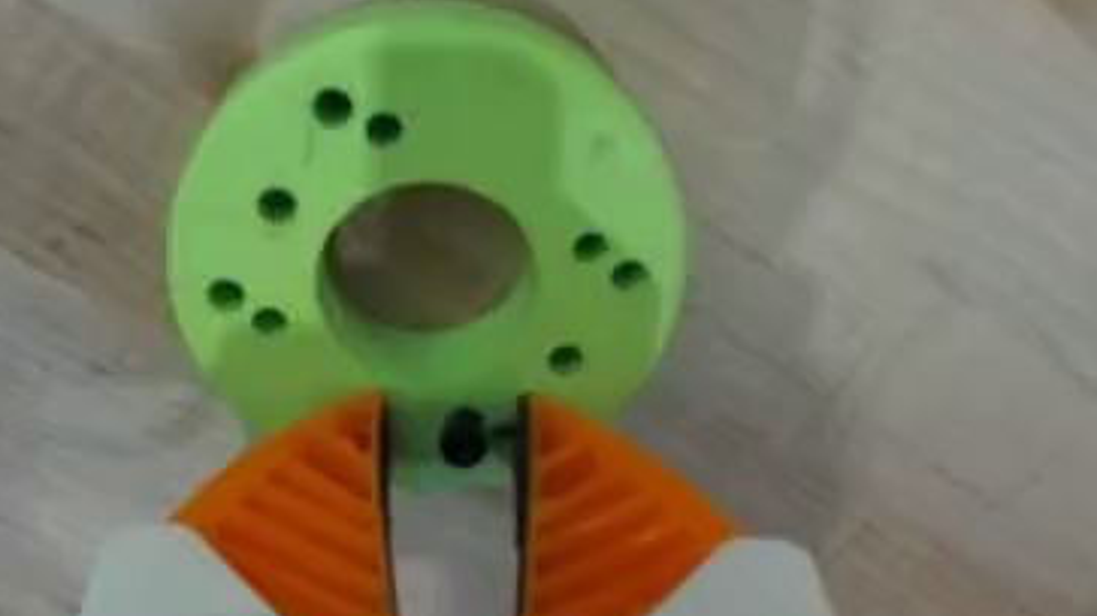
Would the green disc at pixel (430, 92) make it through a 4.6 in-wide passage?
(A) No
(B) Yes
B
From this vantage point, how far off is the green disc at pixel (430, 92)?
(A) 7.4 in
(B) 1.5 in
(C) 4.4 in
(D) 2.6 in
A
